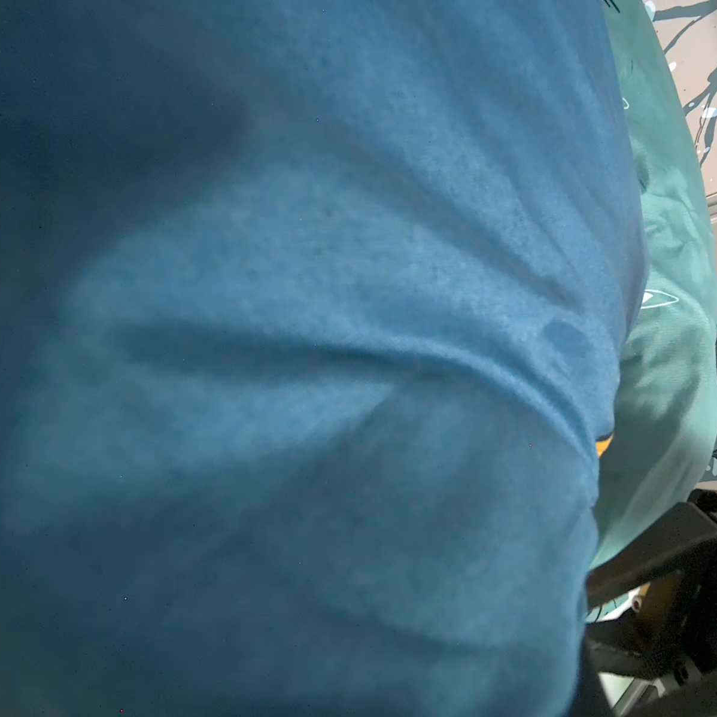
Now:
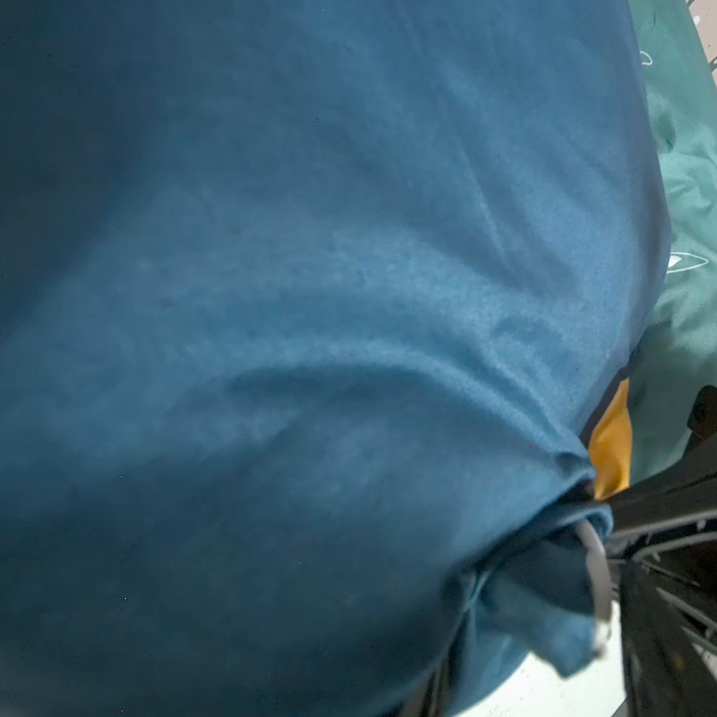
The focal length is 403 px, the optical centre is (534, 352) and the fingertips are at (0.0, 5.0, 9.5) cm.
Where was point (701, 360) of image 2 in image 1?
[669, 396]
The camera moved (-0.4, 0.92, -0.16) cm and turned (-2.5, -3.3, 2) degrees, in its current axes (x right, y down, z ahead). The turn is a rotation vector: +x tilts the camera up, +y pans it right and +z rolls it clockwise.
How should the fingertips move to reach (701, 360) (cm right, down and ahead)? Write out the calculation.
In image 1: (669, 396)
Lens distortion: small, but non-square pixels can throw off triangulation
Depth ≈ 31.8 cm
Right of the camera = (x - centre x) * depth / focal length = (701 - 534) * 31.8 / 403 = 13.2 cm
Down from the camera = (y - centre y) * depth / focal length = (360 - 352) * 31.8 / 403 = 0.6 cm
Offset = (right, down, depth) - fingertips = (13.2, 0.6, 31.8) - (0.0, 5.0, 9.5) = (13.2, -4.4, 22.3) cm
Between the fingers? no
